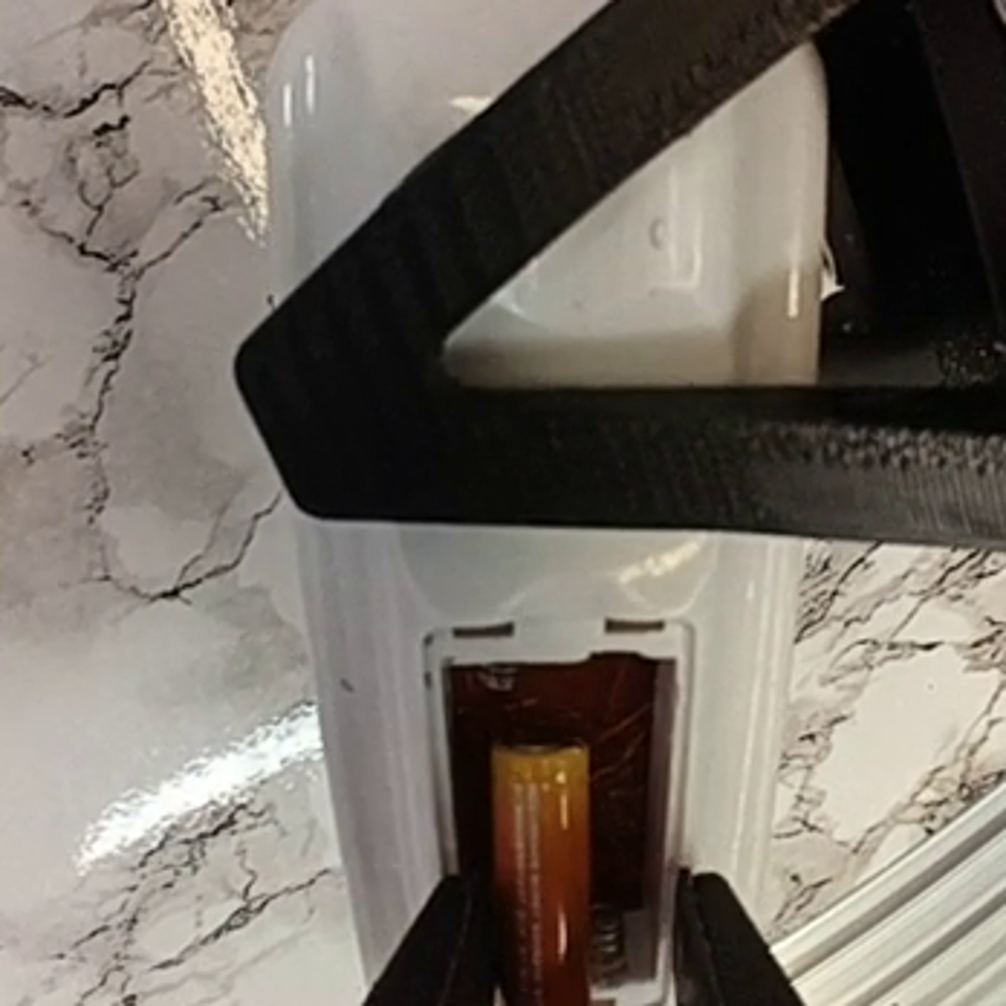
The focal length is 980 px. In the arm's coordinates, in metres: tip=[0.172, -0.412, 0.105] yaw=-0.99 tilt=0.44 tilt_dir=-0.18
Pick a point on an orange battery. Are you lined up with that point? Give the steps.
Orange battery: at (539, 851)
Spot straight below the gripper: (583, 918)
Gap right in the image ≈ -0.006 m
Gap up in the image ≈ 0.015 m
Image right, in the arm's axes = (cos(yaw), sin(yaw)) = (cos(-0.99), sin(-0.99)) = (0.549, -0.836)
Image up, in the arm's axes = (-sin(yaw), cos(yaw)) = (0.836, 0.549)
Move = gap right · image right + gap up · image up = -0.006 · (0.549, -0.836) + 0.015 · (0.836, 0.549) = (0.009, 0.013) m
New position = tip + move = (0.172, -0.412) + (0.009, 0.013) = (0.181, -0.399) m
Distance to move = √(0.009² + 0.013²) = 0.016 m
Lined up (within 0.02 m)? 0.016 < 0.02, so yes
